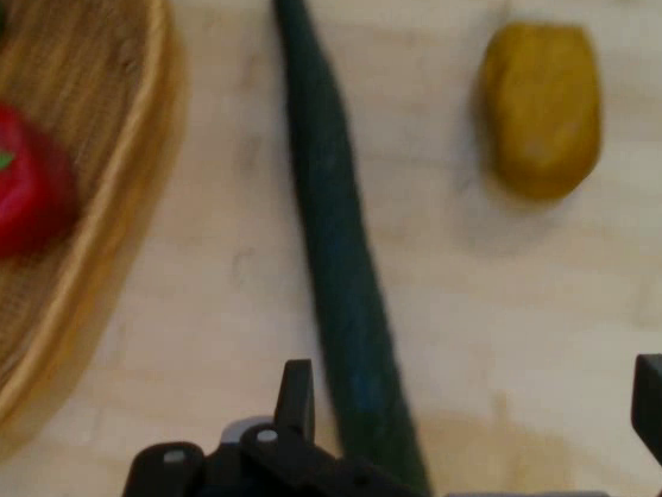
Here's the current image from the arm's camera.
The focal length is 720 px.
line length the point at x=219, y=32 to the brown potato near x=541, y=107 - 21.4 cm
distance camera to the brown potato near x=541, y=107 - 35.0 cm
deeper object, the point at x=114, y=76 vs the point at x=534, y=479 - the point at x=114, y=76
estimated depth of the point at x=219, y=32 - 45.7 cm
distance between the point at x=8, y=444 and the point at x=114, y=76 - 23.3 cm
